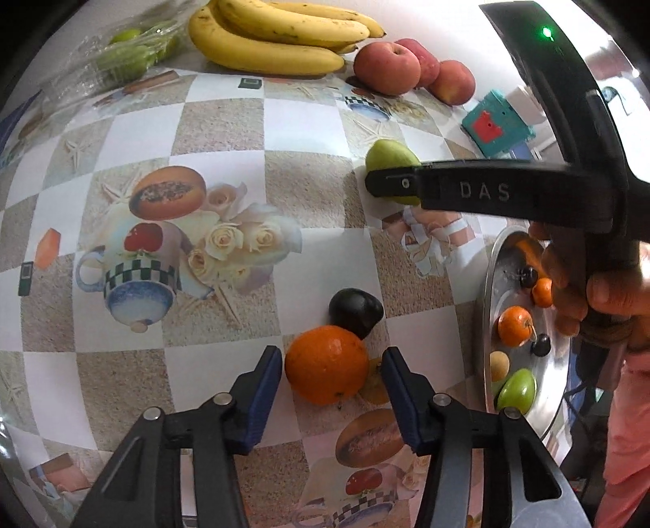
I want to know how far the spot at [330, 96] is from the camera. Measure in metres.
I'd estimate 0.186 m.
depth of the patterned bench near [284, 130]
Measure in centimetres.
It's about 16.0 cm away.
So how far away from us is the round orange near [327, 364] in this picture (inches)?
Somewhere near 4.0 in.
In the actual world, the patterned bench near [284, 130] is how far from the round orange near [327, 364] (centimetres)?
I get 16.4 cm.
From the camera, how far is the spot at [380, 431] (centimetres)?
About 13.8 cm.
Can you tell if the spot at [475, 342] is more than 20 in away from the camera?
nope
